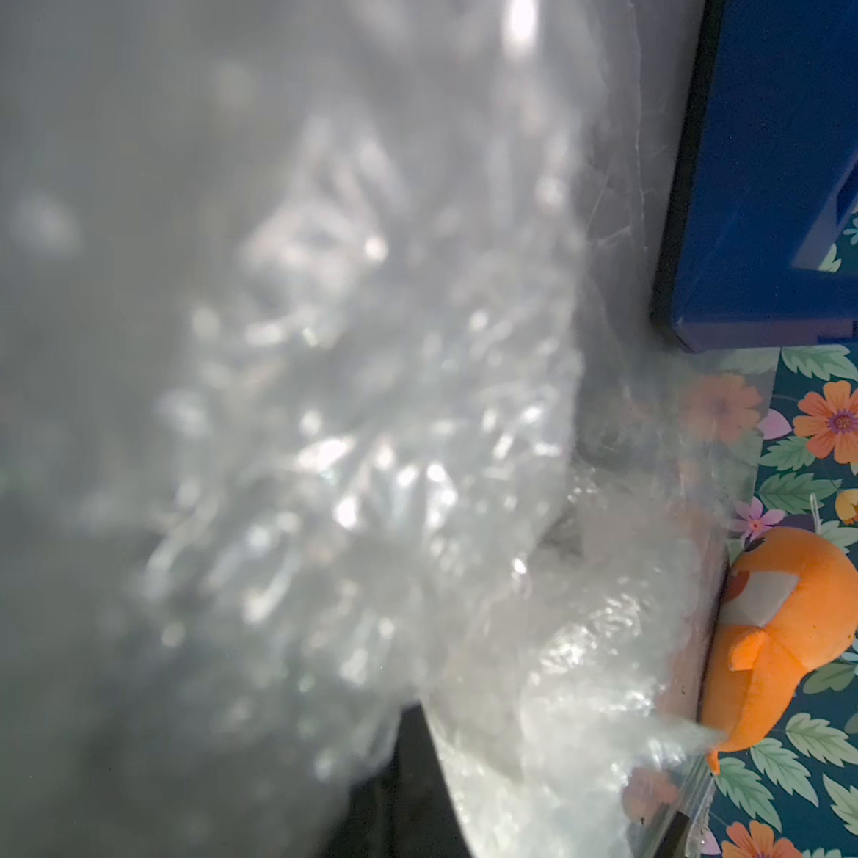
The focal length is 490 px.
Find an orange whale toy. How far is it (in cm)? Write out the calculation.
Location: (790, 611)
Endpoints: (702, 700), (841, 551)
Apparent size = √((841 − 702)² + (700 − 551)²) = 204 px
Real size ≈ 17.5 cm
Distance from the camera = focal length × real size ÷ apparent size = 490 × 17.5 ÷ 204 = 42.0 cm
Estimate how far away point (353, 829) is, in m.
0.062
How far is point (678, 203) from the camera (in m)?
0.201
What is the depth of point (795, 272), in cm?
17.8
